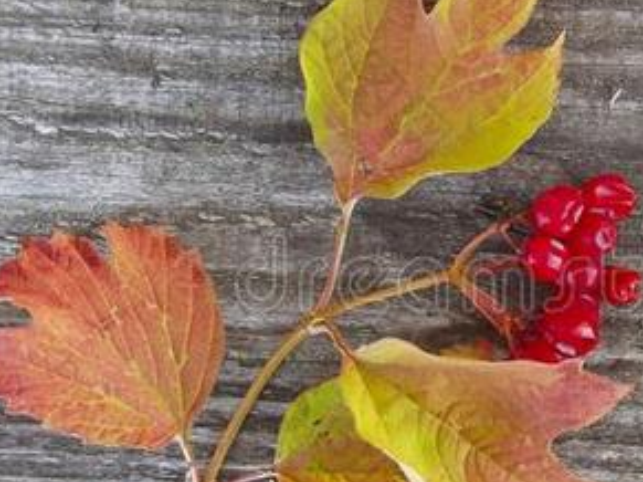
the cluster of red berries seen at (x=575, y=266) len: 1.5 inches
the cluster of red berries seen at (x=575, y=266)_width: 0.9 inches
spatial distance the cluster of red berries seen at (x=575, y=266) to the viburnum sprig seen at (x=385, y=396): 1.8 inches
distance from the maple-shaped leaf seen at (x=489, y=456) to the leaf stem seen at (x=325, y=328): 1.7 inches
